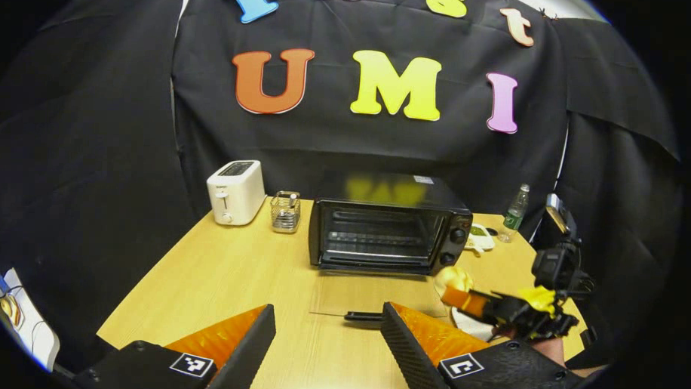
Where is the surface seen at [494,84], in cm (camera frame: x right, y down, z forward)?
(58.3, -49.2, 71.6)

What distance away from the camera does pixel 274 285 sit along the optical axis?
1.427 feet

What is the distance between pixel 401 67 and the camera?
731 millimetres

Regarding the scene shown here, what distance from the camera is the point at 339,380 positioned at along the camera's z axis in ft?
0.820

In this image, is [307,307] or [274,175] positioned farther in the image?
[274,175]

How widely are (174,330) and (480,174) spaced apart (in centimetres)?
107.5

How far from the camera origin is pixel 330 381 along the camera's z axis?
24.7 cm

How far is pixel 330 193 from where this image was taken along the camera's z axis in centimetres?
45.9

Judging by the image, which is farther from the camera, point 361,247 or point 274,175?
point 274,175

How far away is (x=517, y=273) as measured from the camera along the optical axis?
0.477 metres

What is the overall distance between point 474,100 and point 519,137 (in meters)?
0.260

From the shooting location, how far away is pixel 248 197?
0.627 m

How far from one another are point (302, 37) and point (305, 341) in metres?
0.983

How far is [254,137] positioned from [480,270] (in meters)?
0.853

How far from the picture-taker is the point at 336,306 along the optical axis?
15.72 inches

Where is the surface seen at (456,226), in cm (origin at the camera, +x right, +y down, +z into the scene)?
(21.3, 6.6, 42.2)

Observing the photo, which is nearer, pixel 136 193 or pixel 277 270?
pixel 277 270
